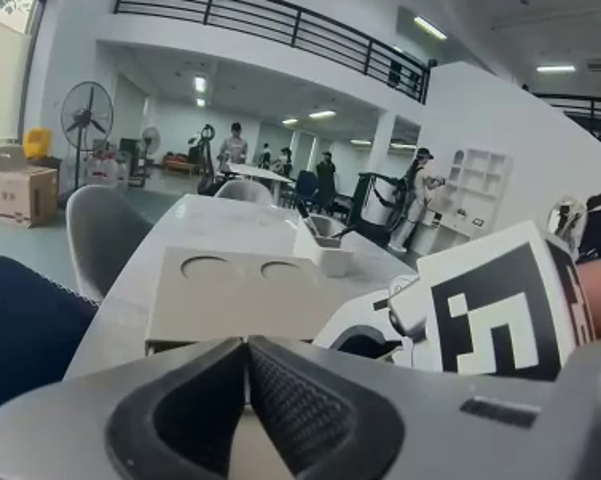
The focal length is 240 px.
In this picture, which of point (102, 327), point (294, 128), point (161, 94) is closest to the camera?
point (102, 327)

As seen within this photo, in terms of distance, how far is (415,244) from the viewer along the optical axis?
387.4 centimetres

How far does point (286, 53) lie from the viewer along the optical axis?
302.1 centimetres

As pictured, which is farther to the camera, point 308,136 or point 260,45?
point 308,136

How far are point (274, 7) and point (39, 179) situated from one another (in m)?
4.03

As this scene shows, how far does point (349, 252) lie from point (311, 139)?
5.96 m

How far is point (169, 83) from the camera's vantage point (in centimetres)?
406.1

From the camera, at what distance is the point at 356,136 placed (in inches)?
232.29

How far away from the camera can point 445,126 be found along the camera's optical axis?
382.0cm

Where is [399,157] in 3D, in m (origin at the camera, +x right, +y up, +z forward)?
(2.648, 2.087, 6.122)

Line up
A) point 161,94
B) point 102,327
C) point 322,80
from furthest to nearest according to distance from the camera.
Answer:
1. point 161,94
2. point 322,80
3. point 102,327

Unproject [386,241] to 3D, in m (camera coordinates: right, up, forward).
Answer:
(1.366, -0.038, 3.897)

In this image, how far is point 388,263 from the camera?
2.257 ft

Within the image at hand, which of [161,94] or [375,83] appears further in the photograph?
[161,94]

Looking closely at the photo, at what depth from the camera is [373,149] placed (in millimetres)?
4362

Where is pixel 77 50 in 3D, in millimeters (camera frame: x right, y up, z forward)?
(-2665, 2388, 1604)

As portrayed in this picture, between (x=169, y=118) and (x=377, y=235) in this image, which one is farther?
(x=169, y=118)

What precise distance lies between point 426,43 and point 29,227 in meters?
8.12

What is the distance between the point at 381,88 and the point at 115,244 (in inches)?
183.90

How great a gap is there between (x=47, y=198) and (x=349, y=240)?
2.45m

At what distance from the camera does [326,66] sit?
10.864 feet

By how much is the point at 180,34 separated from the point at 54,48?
5.677 feet

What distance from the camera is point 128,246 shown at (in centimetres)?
48.5
